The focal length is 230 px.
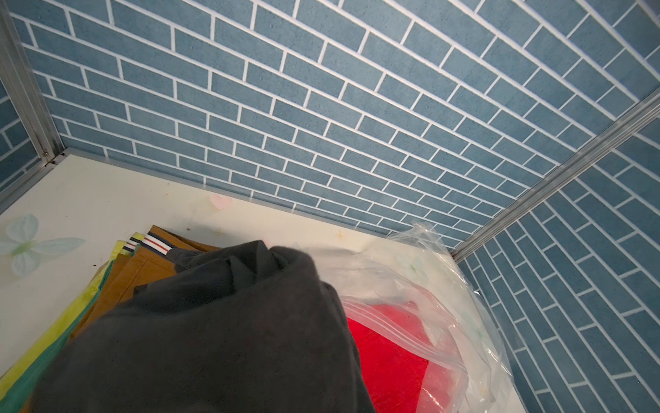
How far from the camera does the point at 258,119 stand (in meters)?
0.501

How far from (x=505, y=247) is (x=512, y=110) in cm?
41.7

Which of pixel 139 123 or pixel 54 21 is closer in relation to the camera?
pixel 54 21

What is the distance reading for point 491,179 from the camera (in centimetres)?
65.7

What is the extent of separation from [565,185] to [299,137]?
0.733m

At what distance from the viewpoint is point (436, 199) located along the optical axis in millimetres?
699

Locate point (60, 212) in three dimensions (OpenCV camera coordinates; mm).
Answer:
(-479, -18, 422)

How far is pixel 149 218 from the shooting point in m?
0.481

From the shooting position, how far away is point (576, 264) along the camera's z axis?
1.906 ft

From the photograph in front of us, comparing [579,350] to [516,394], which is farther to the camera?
[516,394]

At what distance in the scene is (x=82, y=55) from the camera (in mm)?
405

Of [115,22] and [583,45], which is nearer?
[115,22]

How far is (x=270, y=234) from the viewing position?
0.578 meters

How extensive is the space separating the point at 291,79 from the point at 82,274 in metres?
0.483

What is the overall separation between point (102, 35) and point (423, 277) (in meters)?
0.880

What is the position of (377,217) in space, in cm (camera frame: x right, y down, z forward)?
(17.7, -1.1, 74.0)

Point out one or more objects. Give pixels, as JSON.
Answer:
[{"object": "black cloth", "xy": [214, 340]}]

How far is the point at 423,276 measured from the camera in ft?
2.349
